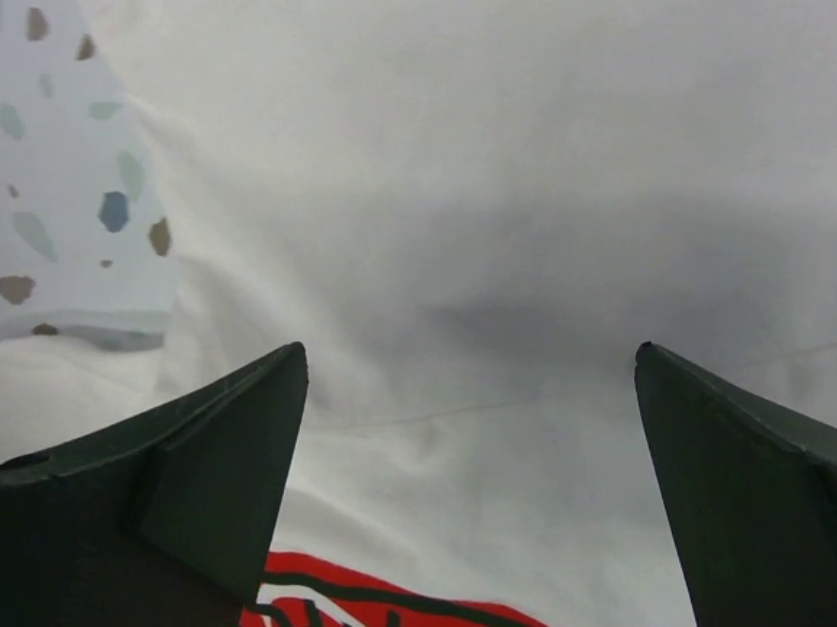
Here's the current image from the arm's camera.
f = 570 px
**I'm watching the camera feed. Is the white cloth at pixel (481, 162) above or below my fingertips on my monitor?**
above

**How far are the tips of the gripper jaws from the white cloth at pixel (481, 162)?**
2 in

